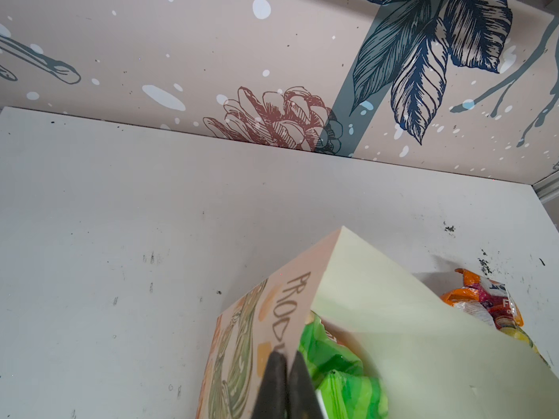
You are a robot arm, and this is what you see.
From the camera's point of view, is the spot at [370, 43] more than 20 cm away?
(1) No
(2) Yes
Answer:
(2) Yes
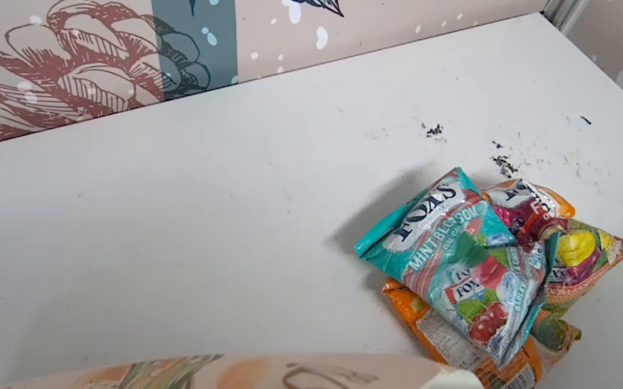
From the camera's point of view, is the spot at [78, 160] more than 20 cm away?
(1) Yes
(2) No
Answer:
(1) Yes
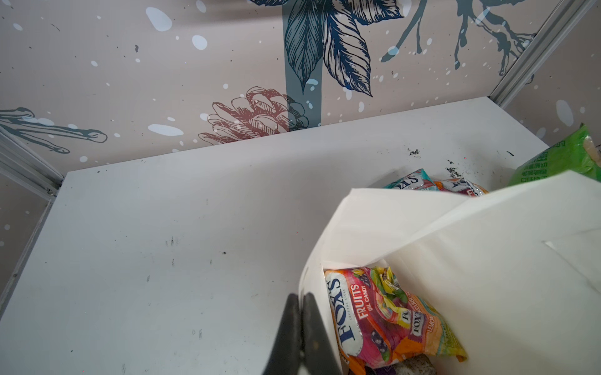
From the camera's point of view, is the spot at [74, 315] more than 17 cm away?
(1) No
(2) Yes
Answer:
(2) Yes
